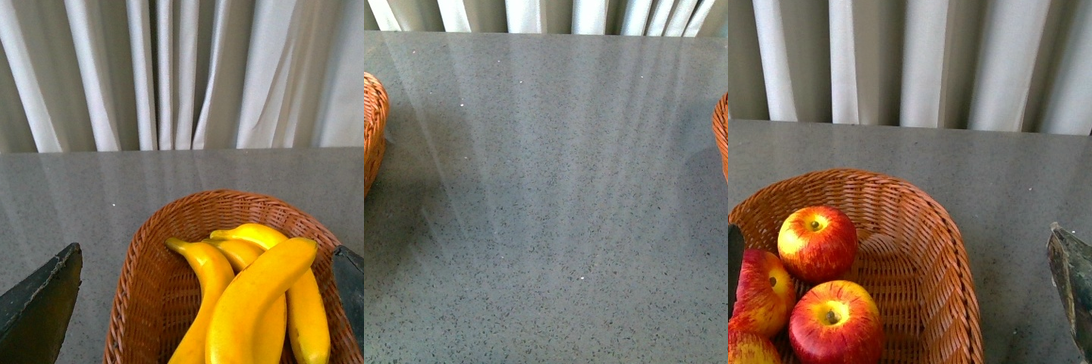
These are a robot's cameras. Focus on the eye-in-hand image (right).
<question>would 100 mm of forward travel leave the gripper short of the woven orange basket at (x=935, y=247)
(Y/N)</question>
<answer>Y</answer>
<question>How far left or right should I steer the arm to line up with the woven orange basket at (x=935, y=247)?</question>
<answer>Around 6.6 cm right.</answer>
